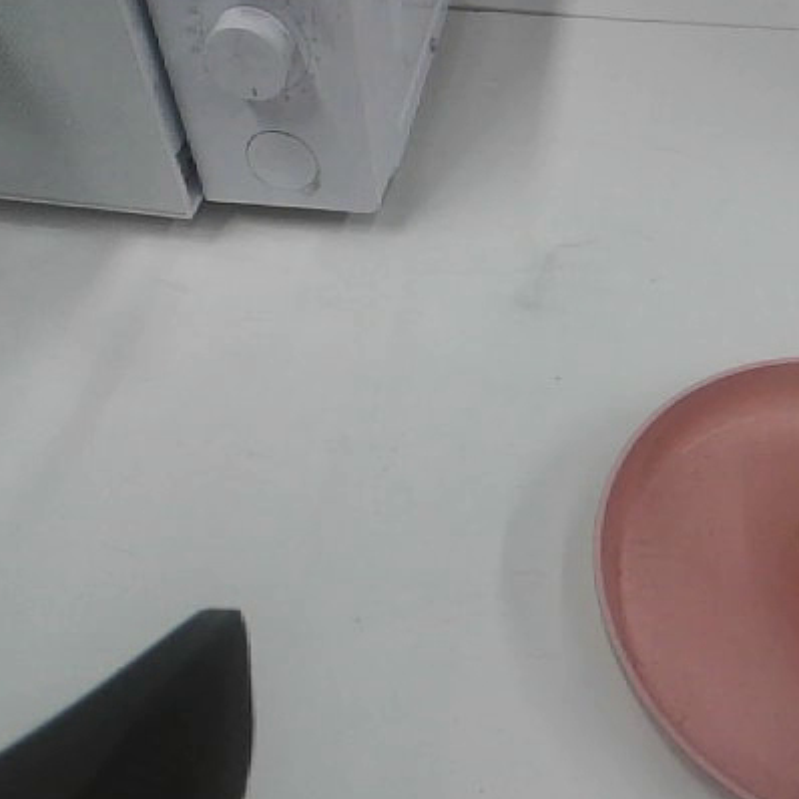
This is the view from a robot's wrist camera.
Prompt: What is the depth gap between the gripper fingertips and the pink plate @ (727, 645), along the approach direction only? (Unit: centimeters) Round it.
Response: Around 22 centimeters to go.

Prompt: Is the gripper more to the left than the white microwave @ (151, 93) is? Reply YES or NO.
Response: NO

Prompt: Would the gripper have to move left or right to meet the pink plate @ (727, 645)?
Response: Pretty sure it's right.

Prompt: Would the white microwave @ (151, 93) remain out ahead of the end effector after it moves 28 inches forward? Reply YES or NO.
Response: NO

